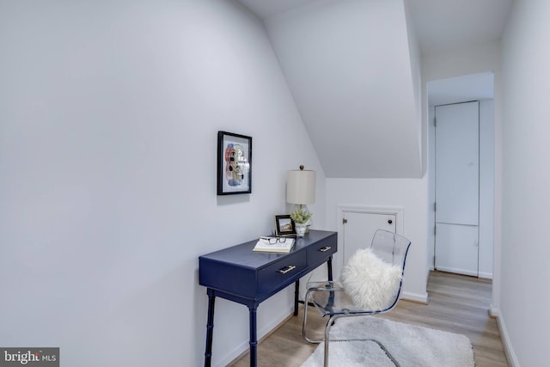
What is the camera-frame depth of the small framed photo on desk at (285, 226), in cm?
248.5
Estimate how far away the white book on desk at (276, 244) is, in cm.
199.4
